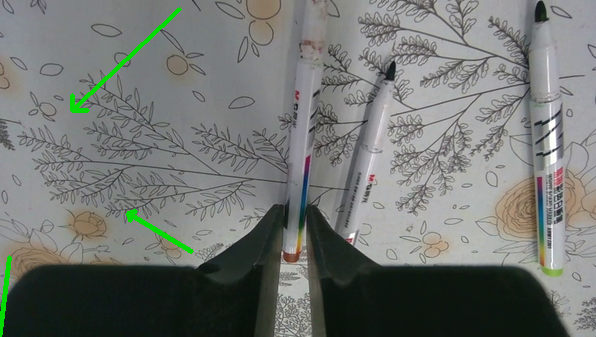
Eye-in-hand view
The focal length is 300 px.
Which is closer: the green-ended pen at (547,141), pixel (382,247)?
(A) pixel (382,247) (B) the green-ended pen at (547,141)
(B)
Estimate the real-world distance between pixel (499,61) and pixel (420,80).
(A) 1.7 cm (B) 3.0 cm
(B)
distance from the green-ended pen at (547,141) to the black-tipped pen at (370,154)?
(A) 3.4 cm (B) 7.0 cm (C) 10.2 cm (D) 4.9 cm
(B)
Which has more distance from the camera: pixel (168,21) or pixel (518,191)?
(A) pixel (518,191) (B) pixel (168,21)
(A)
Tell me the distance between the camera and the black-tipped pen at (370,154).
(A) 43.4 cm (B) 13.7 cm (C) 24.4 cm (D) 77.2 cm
(B)
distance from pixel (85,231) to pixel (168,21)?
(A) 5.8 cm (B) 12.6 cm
(B)
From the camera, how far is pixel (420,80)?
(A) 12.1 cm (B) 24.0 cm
(A)
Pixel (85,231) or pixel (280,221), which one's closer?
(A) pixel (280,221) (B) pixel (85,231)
(A)
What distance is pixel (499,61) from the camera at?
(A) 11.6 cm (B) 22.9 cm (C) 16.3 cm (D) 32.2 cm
(A)
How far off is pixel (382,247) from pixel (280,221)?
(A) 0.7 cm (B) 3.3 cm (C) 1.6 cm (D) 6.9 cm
(D)
